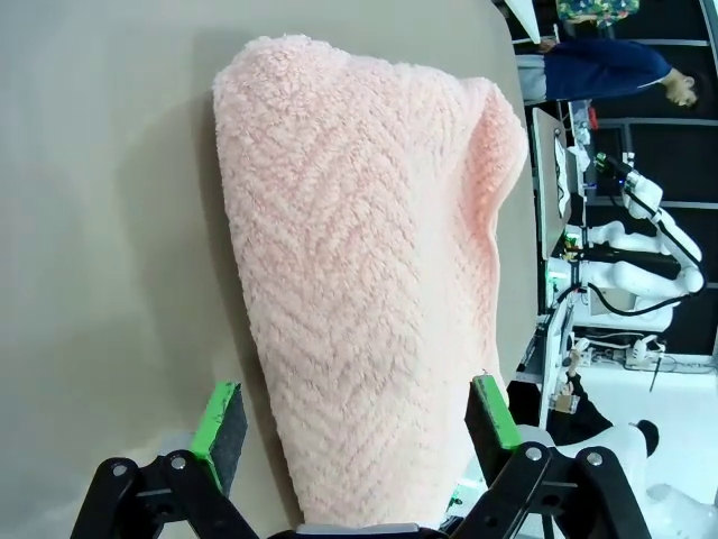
camera distance: point 689,259 less than point 595,189? True or false?
True.
camera distance: point 111,375 less than point 597,273? True or false?
True.
camera distance: point 462,165 less than point 546,71? True or false?
True.
Please tell me the depth of point 408,145 as seen from the camera.
0.15 meters.
If you measured straight from point 546,71 to point 689,259 with a ruler, what would you get?
0.98 meters.
Distance from point 462,165 to point 111,375?
0.19 meters.
